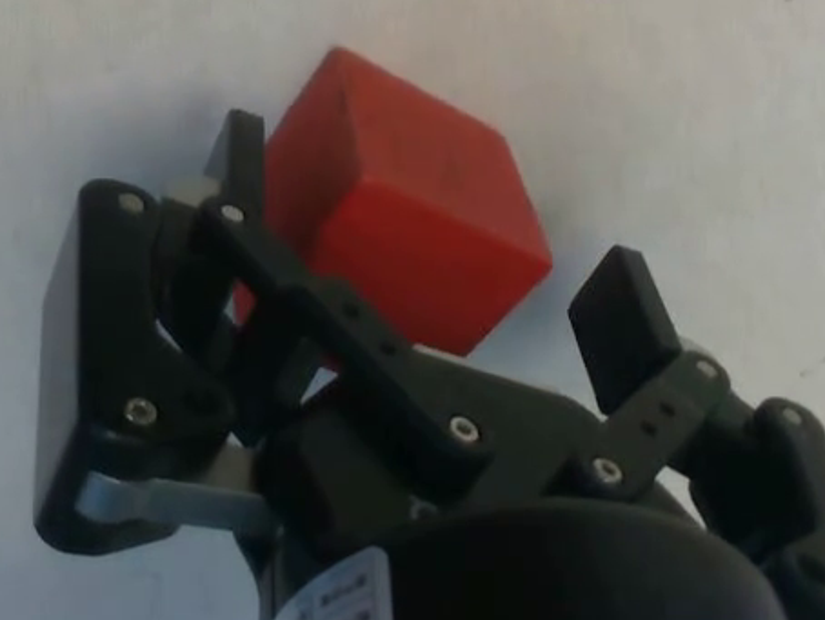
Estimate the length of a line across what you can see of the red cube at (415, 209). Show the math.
True size ≈ 6.8 cm
Endpoints: (284, 116), (529, 289)
Size in pixels = √((529 − 284)² + (289 − 116)²) = 300 px
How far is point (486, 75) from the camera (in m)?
0.252
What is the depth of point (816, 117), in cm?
26.9
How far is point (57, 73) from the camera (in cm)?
24.2
